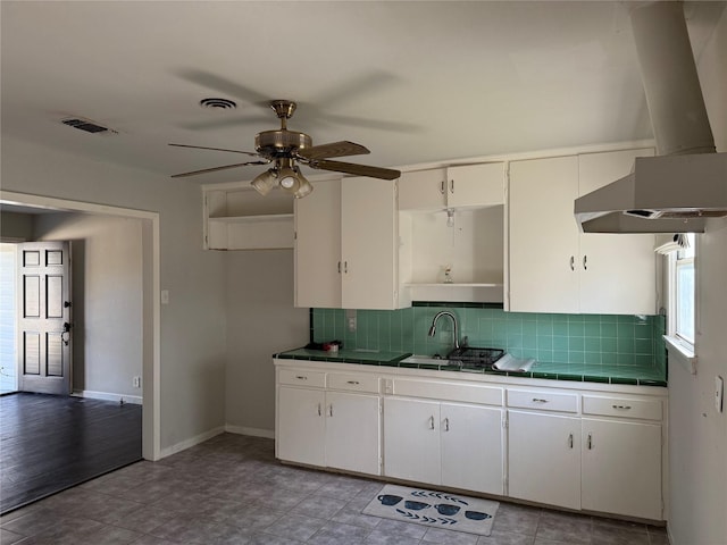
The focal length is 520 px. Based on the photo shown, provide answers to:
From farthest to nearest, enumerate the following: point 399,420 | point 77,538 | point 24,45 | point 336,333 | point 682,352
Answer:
1. point 336,333
2. point 399,420
3. point 77,538
4. point 682,352
5. point 24,45

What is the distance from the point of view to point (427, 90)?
7.82 feet

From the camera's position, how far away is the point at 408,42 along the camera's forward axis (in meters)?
1.90

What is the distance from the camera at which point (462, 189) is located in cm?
374

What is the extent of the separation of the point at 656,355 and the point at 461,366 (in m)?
1.29

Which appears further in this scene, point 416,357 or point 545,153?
point 416,357

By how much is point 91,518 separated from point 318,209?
2666 millimetres

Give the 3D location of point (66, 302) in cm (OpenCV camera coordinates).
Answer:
(-376, 38, 657)

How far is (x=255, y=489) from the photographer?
368cm

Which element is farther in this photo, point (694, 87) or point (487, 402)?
point (487, 402)

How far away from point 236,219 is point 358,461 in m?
2.37

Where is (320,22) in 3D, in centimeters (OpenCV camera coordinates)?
(-14, -85, 175)

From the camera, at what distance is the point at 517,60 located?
2.07 meters

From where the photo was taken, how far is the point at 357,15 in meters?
1.71

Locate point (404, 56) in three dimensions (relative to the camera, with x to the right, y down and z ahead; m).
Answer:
(0.16, -0.84, 2.02)

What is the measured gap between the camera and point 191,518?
10.7 ft

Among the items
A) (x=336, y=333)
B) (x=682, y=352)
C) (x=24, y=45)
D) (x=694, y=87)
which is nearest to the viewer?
(x=694, y=87)

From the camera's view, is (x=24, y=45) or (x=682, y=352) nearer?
(x=24, y=45)

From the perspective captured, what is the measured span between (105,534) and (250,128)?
2.53m

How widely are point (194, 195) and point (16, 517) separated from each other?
273 centimetres

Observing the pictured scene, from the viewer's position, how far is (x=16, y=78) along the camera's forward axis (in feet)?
7.39

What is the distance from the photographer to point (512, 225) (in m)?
3.62

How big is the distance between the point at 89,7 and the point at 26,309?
6467mm
